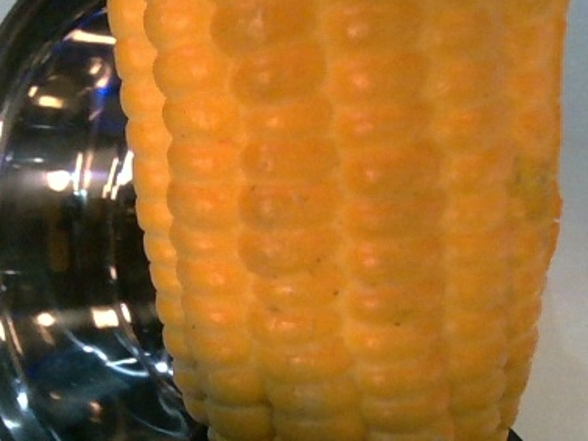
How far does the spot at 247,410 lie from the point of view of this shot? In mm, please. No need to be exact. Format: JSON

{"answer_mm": 64}

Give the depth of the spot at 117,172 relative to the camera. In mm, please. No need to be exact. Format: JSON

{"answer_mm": 329}

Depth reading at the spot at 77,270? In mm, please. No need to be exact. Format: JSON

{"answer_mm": 331}

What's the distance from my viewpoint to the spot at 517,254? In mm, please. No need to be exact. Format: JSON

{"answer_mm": 64}

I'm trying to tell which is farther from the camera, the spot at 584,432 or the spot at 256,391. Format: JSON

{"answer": "spot at 584,432"}

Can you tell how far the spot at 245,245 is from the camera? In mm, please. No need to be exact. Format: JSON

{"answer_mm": 60}

